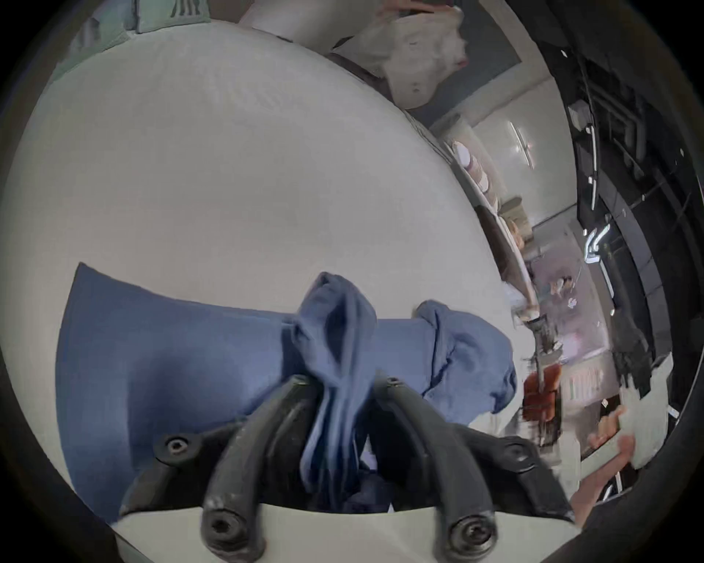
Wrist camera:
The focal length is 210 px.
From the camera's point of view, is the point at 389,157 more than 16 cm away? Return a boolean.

true

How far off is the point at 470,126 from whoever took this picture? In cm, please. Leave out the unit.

212.3

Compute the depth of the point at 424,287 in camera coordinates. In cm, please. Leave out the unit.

24.3

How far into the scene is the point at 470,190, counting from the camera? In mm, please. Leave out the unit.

1771

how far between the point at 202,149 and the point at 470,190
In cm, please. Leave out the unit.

226.1

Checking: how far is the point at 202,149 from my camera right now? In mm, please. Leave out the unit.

119

